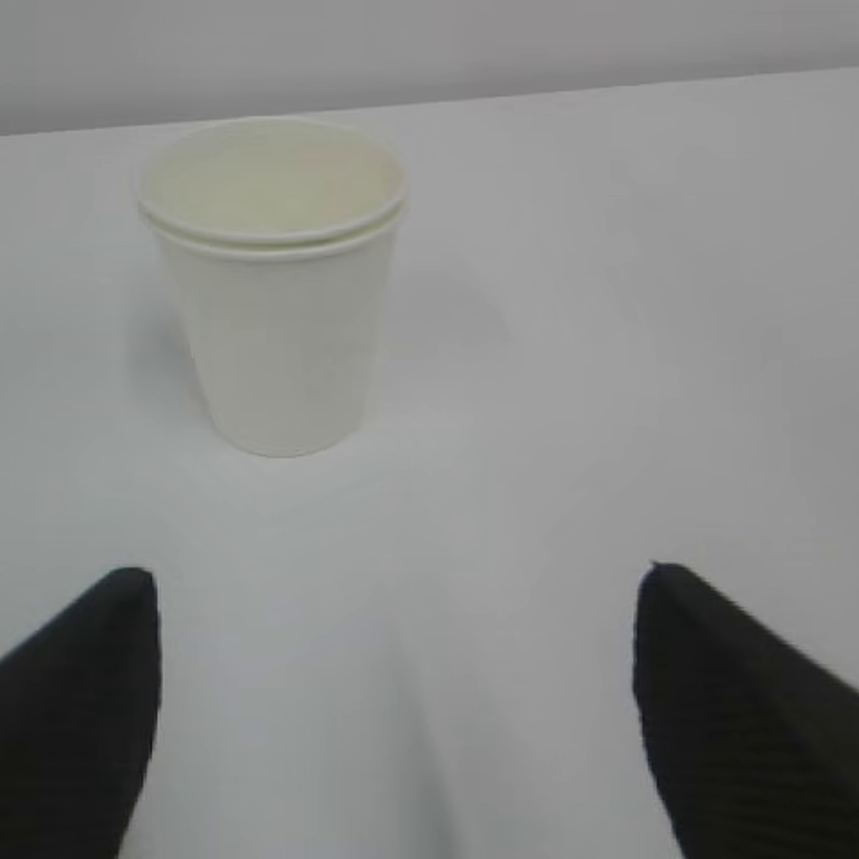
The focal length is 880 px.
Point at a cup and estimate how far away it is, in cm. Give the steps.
Position in the image: (271, 215)
Endpoints: (247, 120), (354, 430)
Span in the image = sqrt((354 - 247)^2 + (430 - 120)^2) = 328 px
True span ≈ 10.1 cm
Distance = focal length * true span / span in the image = 880 * 10.1 / 328 = 27.1 cm
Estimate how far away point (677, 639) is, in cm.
10.1
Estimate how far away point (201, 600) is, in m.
0.24
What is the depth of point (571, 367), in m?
0.32
